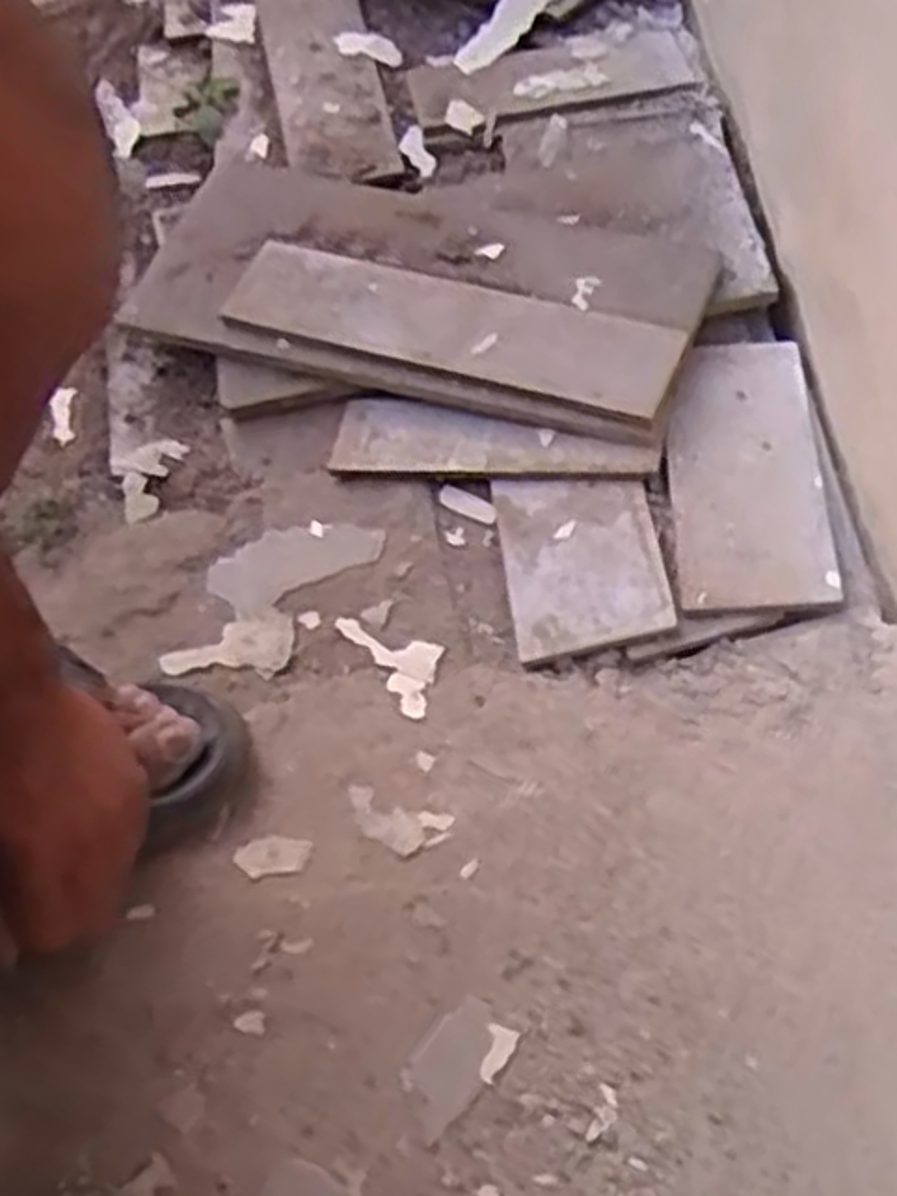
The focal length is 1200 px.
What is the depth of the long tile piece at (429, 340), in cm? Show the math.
Edges: (240, 277), (672, 379)
True span ≈ 26.8 cm
Apparent span = √((672 - 240)² + (379 - 277)²) = 444 px
Depth = focal length × true span / apparent span = 1200 × 26.8 / 444 = 72.4 cm
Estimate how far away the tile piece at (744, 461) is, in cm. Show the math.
Edges: (736, 343), (763, 611)
True span ≈ 15.5 cm
Apparent span = √((763 - 736)² + (611 - 343)²) = 269 px
Depth = focal length × true span / apparent span = 1200 × 15.5 / 269 = 69.1 cm
